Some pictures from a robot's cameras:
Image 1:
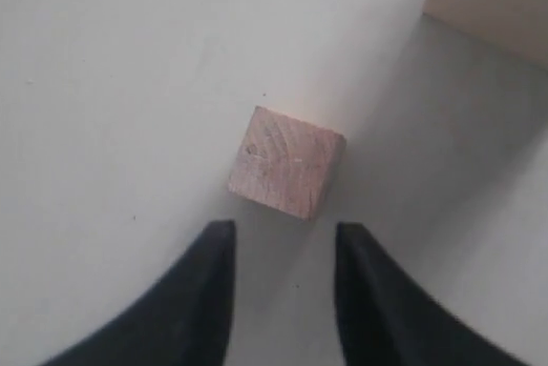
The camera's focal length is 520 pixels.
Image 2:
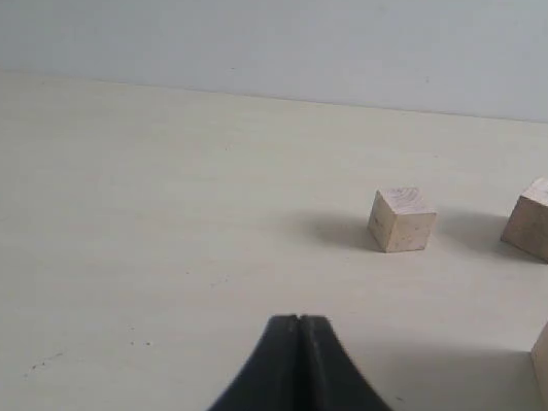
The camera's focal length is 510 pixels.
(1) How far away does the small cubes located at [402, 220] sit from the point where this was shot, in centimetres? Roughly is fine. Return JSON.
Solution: {"answer_cm": 41}
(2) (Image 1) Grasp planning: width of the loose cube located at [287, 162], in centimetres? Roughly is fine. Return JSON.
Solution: {"answer_cm": 4}
